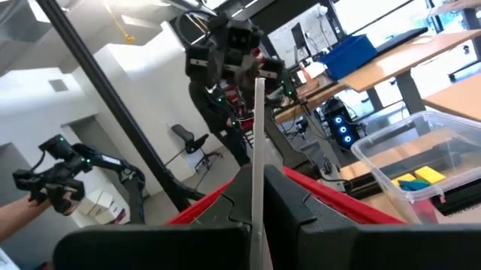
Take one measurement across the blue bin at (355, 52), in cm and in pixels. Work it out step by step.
Actual size ~ 27.7 cm
Opposite edges: (340, 44), (356, 68)
Apparent size = sqrt((356 - 340)**2 + (68 - 44)**2) = 29 px
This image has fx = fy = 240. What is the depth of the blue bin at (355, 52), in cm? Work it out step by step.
Distance from the camera = focal length * actual size / apparent size = 240 * 27.7 / 29 = 229.2 cm
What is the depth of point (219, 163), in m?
4.790
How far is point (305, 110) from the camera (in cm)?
225.5
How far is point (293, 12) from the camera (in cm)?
429.9
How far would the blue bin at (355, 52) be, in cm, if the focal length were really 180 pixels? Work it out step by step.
Distance from the camera = focal length * actual size / apparent size = 180 * 27.7 / 29 = 171.9 cm
